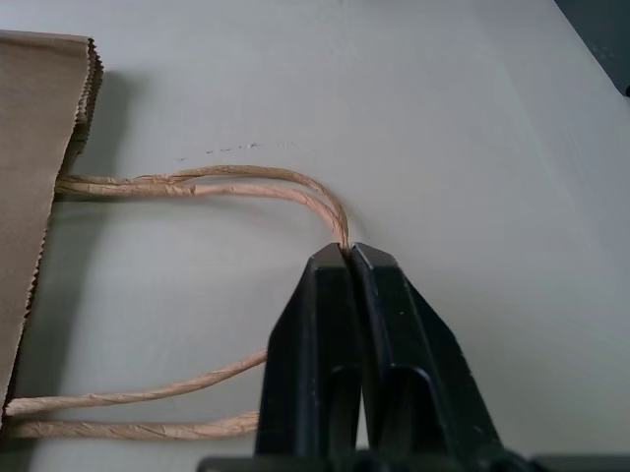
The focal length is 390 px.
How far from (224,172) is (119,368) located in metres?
0.065

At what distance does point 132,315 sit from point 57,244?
0.035m

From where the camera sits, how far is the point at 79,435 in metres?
0.096

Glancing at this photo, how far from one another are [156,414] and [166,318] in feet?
0.078

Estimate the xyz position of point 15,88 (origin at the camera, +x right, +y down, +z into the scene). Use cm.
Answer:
(-9.7, -4.9, 12.4)

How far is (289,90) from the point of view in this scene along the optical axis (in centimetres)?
14.6

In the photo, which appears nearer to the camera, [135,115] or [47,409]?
[47,409]

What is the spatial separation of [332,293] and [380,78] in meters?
0.114

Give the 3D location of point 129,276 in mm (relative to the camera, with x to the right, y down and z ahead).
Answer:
(-53, 11, 111)

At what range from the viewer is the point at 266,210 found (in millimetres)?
120

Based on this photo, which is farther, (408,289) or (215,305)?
(215,305)

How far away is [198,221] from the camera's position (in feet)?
0.386

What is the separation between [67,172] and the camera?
12.0 cm

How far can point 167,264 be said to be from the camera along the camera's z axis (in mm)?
113

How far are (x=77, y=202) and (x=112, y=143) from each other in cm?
2.3

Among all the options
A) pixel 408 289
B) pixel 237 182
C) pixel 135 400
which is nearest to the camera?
pixel 408 289

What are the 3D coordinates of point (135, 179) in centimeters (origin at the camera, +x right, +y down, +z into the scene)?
(-5.6, -1.9, 12.0)

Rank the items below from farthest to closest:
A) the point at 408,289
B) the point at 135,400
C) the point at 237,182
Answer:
the point at 237,182 > the point at 135,400 > the point at 408,289

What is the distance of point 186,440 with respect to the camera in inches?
3.52

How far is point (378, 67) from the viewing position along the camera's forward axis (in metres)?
0.158

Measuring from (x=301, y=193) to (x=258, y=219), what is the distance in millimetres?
15

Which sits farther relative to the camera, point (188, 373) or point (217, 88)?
point (217, 88)

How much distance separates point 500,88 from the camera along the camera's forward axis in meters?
0.158
